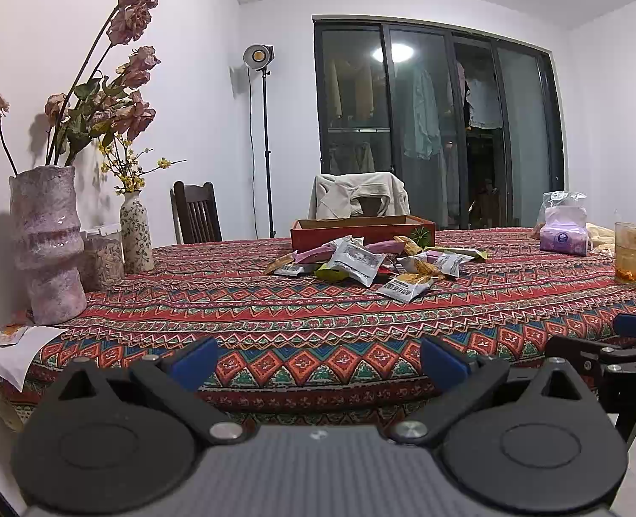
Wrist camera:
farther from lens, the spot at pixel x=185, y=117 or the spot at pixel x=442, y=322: The spot at pixel x=185, y=117.
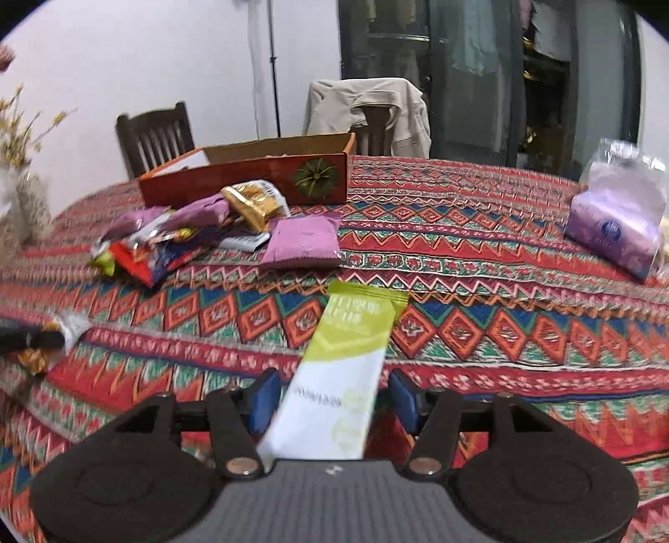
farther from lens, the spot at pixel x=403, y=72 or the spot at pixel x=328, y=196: The spot at pixel x=403, y=72.
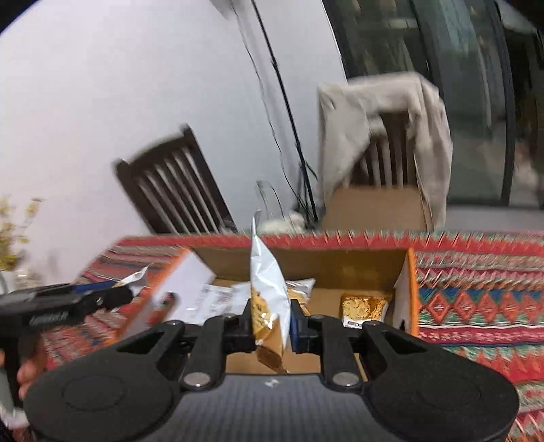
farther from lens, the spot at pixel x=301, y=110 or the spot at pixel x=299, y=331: The spot at pixel x=301, y=110.
